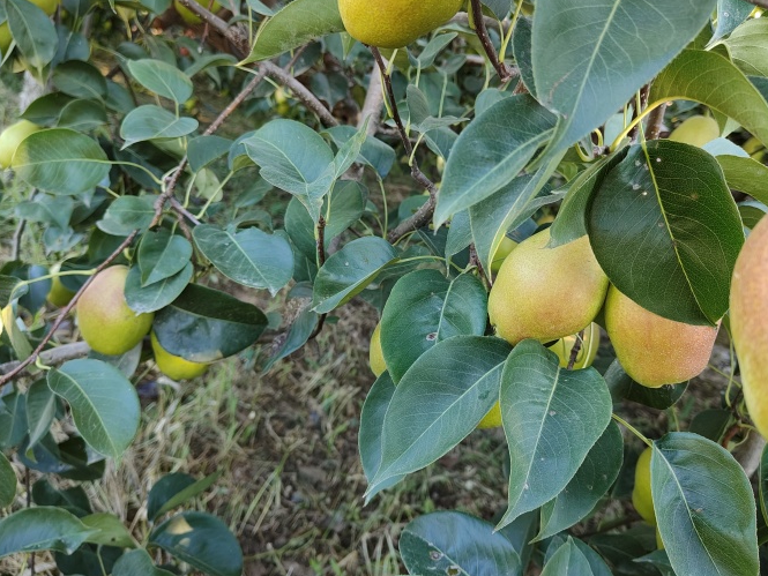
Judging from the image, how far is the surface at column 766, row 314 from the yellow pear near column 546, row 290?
17.0 cm
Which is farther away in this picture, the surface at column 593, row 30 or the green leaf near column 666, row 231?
the green leaf near column 666, row 231
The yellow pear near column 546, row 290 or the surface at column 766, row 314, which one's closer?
the surface at column 766, row 314
